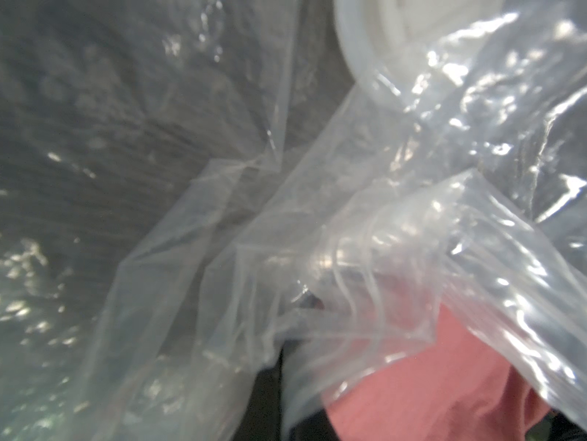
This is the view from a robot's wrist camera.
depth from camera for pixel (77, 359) Relative to the camera, pixel (77, 359) sits at a depth of 6.4 cm.
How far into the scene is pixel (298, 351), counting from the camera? The estimated depth of pixel (298, 351) from the camera is 8.5 cm.
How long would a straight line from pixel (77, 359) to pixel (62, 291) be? In the real scene, pixel (77, 359) and pixel (62, 291) are separated by 2.1 cm, point to point.
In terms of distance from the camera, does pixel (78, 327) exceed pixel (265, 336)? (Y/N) N
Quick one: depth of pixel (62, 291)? Relative to the camera, pixel (62, 291) sits at a depth of 5.8 cm.
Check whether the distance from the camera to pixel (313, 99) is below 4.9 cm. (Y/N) N
